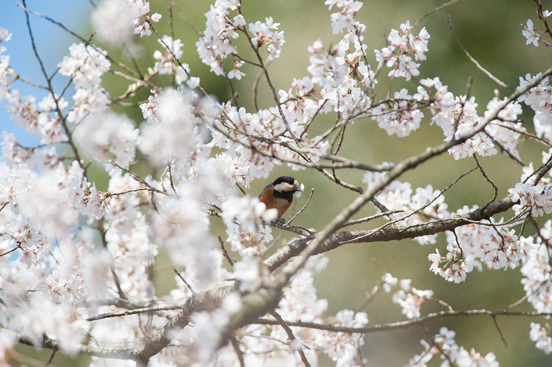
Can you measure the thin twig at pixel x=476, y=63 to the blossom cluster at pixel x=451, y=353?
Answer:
about 38.9 centimetres
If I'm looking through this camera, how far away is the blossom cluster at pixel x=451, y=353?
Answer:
about 60.8 centimetres
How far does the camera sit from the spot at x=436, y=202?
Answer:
about 55.8 centimetres
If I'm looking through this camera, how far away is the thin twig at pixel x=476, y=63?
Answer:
about 43.4 centimetres
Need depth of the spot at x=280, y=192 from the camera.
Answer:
about 65.4 centimetres
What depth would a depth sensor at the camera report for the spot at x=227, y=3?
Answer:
about 44.2 centimetres
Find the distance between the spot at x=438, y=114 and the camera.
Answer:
about 44.2 centimetres
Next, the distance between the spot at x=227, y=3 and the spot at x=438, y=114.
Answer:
about 23.4 centimetres
